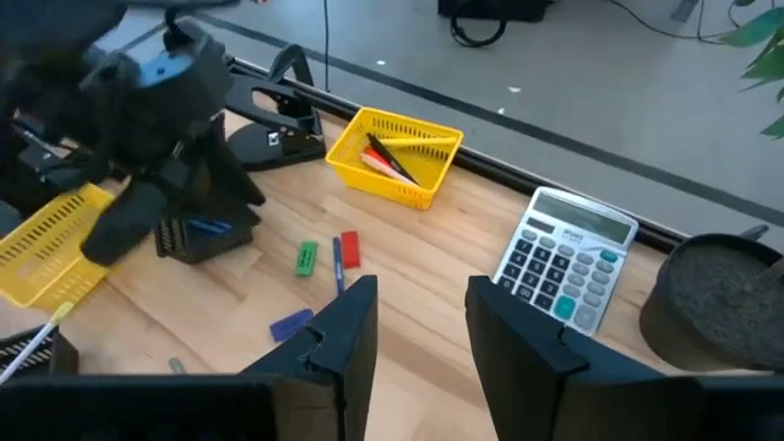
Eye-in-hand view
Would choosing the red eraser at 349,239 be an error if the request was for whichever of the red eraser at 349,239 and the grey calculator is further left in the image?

no

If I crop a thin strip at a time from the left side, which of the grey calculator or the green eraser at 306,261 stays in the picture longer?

the grey calculator

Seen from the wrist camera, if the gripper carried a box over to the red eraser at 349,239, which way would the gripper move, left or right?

left

